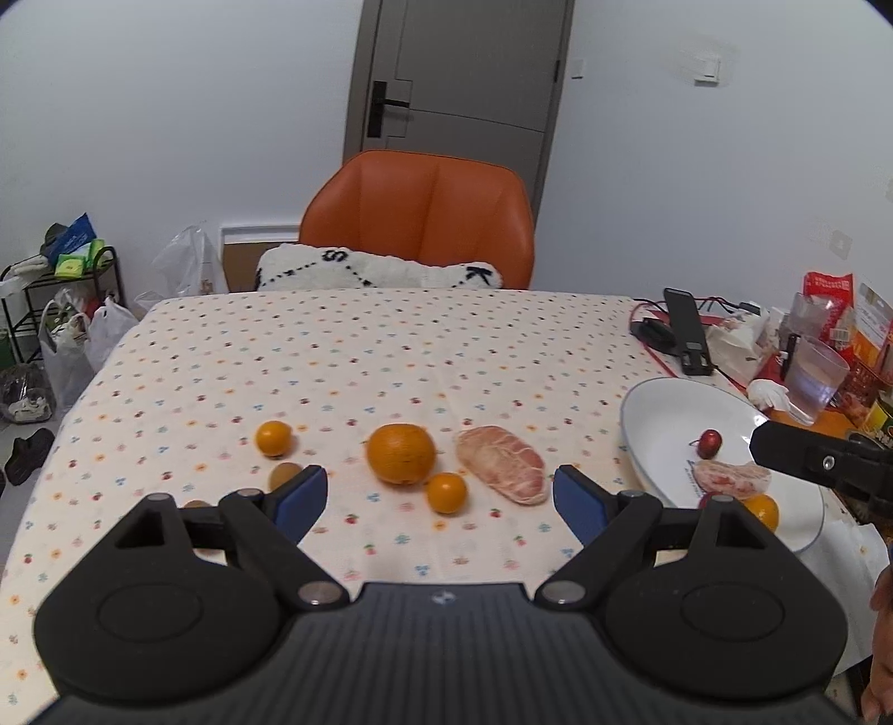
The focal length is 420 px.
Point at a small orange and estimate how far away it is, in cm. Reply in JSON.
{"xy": [446, 493], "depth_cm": 23.8}
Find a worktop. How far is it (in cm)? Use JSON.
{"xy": [390, 346], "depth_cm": 40.7}
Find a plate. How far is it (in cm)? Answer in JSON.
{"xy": [659, 412], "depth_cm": 33.3}
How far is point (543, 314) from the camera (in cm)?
52.6
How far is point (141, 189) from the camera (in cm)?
123.8
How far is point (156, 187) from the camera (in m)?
1.259
